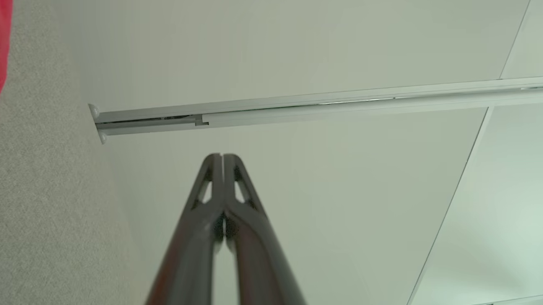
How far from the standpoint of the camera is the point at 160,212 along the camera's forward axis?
2.878 feet

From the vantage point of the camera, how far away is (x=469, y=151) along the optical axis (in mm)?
976

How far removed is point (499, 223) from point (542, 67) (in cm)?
59.8

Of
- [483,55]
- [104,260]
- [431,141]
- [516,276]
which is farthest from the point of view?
[516,276]

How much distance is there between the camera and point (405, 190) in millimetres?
1016

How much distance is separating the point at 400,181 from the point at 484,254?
1.998ft

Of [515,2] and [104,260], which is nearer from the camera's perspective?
[104,260]

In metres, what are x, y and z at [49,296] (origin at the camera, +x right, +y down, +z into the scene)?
(-0.179, 0.118, 0.225)

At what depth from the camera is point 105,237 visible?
0.358 metres

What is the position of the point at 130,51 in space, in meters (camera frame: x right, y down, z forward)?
(-0.301, -0.219, 0.611)

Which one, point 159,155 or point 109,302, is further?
point 159,155

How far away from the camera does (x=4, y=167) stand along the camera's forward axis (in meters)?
0.185

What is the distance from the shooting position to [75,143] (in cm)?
30.3

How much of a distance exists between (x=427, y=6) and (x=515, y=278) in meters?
1.359

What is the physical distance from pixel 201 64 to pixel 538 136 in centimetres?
101.0

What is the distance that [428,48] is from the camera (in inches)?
29.86

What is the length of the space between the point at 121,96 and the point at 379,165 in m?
0.733

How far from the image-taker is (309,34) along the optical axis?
67.9cm

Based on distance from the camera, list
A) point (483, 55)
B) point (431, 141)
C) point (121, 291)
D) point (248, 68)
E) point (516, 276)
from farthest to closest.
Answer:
point (516, 276) → point (431, 141) → point (483, 55) → point (248, 68) → point (121, 291)

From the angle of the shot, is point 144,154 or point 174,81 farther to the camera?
point 144,154

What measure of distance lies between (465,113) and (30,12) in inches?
39.00

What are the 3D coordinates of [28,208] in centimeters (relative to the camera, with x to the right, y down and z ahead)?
(-18.5, 4.4, 20.7)

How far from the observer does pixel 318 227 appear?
1.041 m
